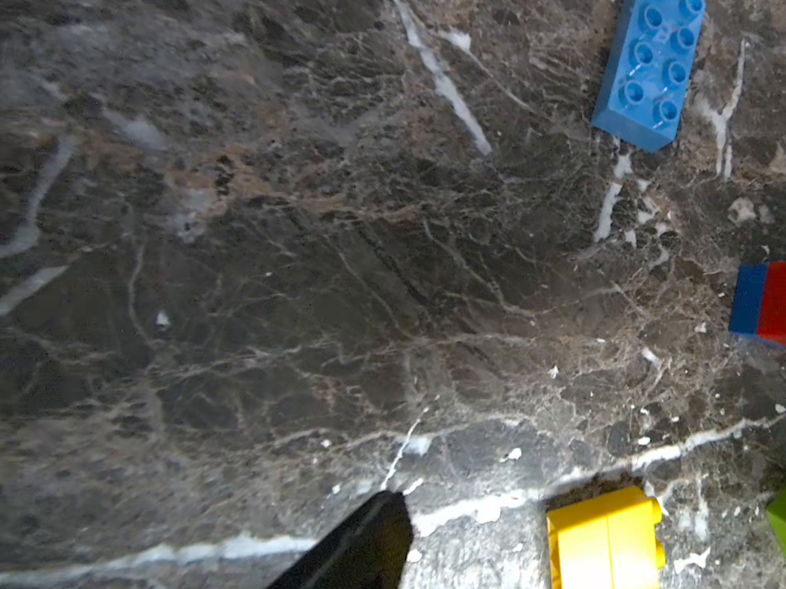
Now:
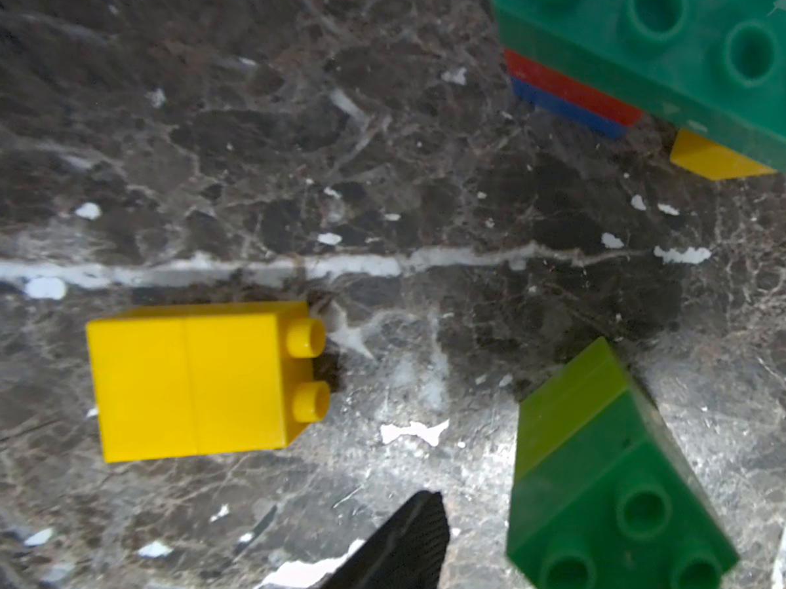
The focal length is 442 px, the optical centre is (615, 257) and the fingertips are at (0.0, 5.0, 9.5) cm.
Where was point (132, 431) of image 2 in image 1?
out of view
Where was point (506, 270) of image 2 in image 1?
[732, 439]
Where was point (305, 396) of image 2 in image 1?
[661, 551]
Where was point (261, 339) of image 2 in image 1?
[646, 517]
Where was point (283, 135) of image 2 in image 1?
[619, 381]
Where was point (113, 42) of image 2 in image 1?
[532, 343]
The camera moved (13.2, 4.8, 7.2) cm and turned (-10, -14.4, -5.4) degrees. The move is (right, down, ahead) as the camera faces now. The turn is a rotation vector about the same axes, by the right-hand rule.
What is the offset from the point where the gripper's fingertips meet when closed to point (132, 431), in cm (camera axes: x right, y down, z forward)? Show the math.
Same point in image 1: out of view, so can't triangulate
Depth ≈ 10.2 cm
Right of the camera ≈ -11.2 cm
Down from the camera ≈ 3.8 cm
From the fingertips = (right, down, depth) - fingertips = (-11.2, 3.8, 10.2) - (0.0, 5.0, 9.5) = (-11.2, -1.2, 0.7) cm
Between the fingers? no
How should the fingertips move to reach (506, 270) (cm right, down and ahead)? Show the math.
Same point in image 1: (732, 439)
Lens distortion: small
Without the rotation = (732, 439) rotated by (10, 14.4, 5.4) degrees = (835, 382)
Disparity in x = 835 - 506 = 329 px
Pixels from centre = 835 - 615 = 220 px
Depth = (focal length · move right - pixels from centre · move ahead) / disparity = (442 · 13.2 - 220 · 7.2) / 329 = (5834.4 - 1584) / 329 = 4250.4 / 329 = 12.9 cm
Right of the camera = (x - centre x) · depth / focal length = (506 - 615) · 12.9 / 442 = -3.2 cm
Down from the camera = (y - centre y) · depth / focal length = (270 - 257) · 12.9 / 442 = 0.4 cm
From the fingertips = (right, down, depth) - fingertips = (-3.2, 0.4, 12.9) - (0.0, 5.0, 9.5) = (-3.2, -4.6, 3.4) cm
Between the fingers? no
